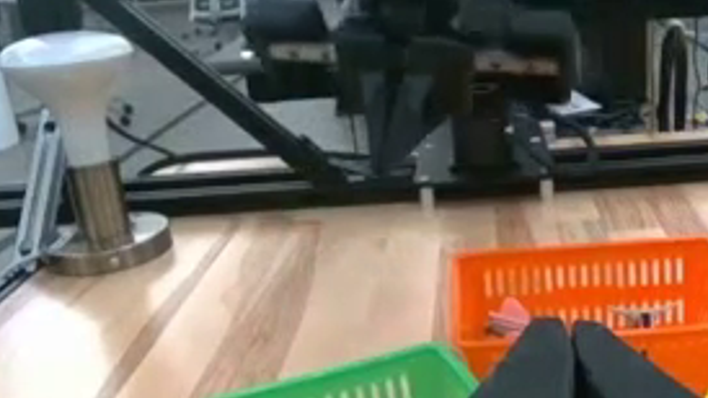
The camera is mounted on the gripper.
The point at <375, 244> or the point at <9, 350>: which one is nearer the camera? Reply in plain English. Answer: The point at <9, 350> is closer to the camera.
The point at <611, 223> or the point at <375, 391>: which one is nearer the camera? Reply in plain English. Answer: The point at <375, 391> is closer to the camera.
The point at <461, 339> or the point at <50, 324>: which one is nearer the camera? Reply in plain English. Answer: The point at <461, 339> is closer to the camera.
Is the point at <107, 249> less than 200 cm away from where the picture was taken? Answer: yep
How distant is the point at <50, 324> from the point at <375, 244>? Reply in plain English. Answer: Approximately 23.8 cm.
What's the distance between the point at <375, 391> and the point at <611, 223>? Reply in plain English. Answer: It's about 34.5 cm.
